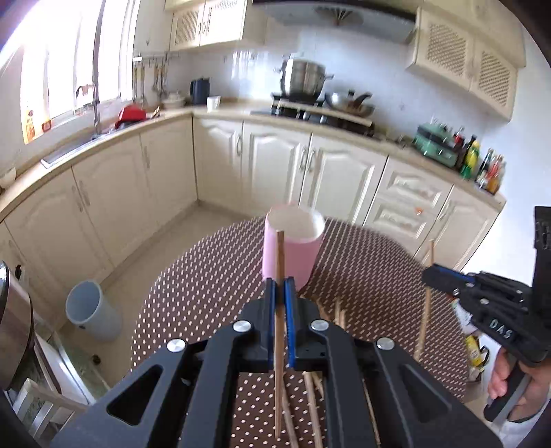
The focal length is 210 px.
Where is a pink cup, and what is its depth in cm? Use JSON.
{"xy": [303, 226], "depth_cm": 31.4}
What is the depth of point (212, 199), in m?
1.55
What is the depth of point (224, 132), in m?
1.18
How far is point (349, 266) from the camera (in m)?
0.38
